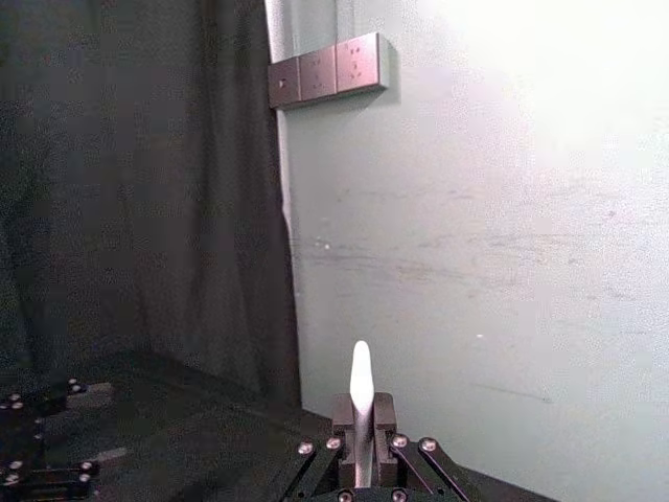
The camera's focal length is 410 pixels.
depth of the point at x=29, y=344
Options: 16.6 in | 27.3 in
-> 27.3 in
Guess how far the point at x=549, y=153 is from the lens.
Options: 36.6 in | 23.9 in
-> 23.9 in
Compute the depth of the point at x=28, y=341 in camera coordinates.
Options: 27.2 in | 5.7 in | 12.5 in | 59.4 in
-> 27.2 in
